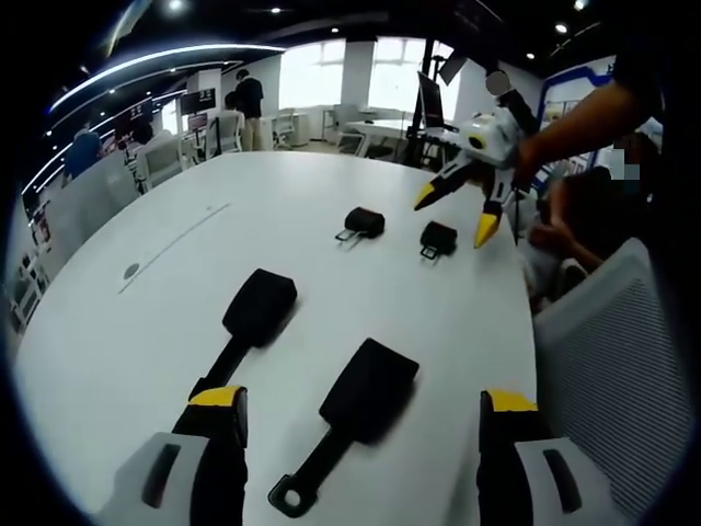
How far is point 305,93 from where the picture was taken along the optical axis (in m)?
3.360

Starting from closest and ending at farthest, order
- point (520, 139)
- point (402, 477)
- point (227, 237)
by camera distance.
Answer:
point (402, 477)
point (520, 139)
point (227, 237)

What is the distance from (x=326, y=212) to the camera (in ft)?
1.248

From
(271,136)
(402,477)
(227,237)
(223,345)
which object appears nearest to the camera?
(402,477)

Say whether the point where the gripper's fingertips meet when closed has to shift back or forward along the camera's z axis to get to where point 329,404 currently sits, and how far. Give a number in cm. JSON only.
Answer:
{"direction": "forward", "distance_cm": 2.8}

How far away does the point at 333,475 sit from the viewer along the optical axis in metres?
0.121

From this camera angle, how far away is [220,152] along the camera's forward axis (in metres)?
1.959

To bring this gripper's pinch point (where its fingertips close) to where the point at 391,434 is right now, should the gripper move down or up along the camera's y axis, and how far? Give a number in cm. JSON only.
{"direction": "down", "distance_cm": 5.9}

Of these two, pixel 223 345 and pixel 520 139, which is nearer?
pixel 223 345

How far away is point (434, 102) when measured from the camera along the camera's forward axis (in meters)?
0.638

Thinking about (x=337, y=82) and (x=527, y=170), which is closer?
(x=527, y=170)

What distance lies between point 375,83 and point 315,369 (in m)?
4.472

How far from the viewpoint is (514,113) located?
0.187 meters

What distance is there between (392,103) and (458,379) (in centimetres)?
430.6

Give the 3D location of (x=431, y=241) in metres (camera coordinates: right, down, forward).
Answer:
(0.099, -0.055, 0.313)

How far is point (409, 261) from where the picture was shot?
0.295 metres

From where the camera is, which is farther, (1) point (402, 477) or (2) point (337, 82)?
(2) point (337, 82)

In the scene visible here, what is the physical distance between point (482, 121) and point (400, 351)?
11.90 inches

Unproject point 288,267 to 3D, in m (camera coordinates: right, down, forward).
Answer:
(-0.088, -0.015, 0.274)

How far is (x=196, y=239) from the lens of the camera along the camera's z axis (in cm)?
31.2

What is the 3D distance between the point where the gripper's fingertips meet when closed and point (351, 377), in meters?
0.041

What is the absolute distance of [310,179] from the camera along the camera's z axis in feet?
1.646

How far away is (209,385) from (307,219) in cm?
28.2

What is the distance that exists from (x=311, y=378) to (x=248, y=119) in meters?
3.446

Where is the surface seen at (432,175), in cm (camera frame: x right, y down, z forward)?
(20.2, -29.6, 58.5)

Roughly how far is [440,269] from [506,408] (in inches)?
9.08

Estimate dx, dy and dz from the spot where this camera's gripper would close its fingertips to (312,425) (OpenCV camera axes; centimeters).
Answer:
(-4.0, 5.2, 3.3)
